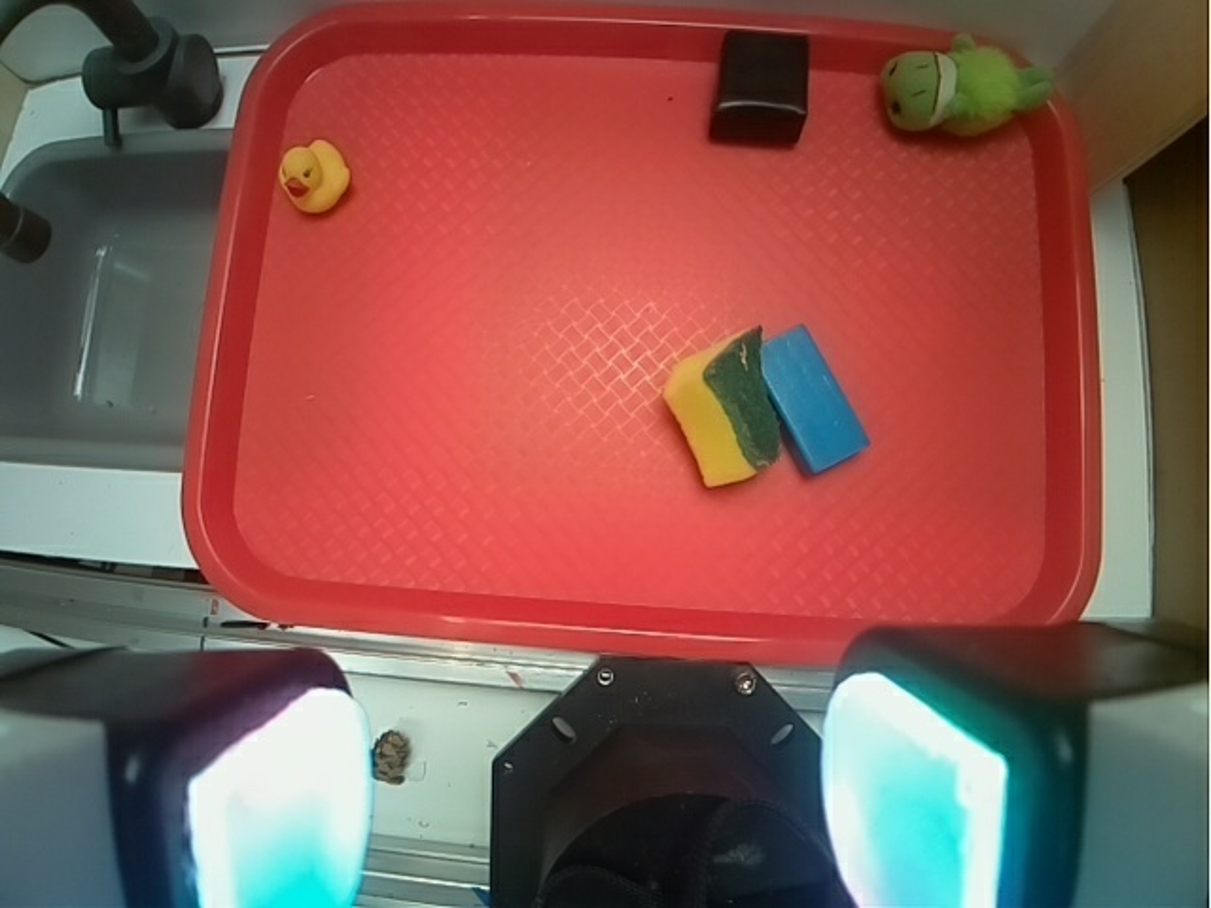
Side to side, the width of the blue block seen at (814, 398) is about 30 mm.
In camera coordinates, the green sponge seen at (723, 409) has a depth of 246 mm.
In this image, the depth of the blue block seen at (814, 398) is roughly 265 mm.
The actual length of the blue block seen at (814, 398) is close to 61 mm.
